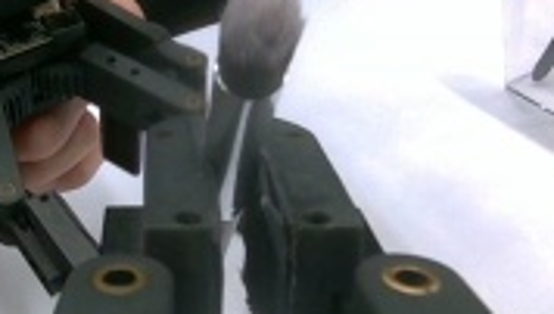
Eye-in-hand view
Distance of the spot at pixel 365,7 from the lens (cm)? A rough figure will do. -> Somewhere near 49 cm.
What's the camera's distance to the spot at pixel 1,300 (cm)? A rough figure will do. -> It's 31 cm away.
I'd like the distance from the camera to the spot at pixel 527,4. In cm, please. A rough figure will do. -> The depth is 33 cm.
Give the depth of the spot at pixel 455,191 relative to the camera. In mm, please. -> Close to 317 mm.
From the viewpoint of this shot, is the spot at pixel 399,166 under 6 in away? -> No.
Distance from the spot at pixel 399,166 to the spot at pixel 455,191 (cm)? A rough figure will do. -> Roughly 3 cm in a straight line.
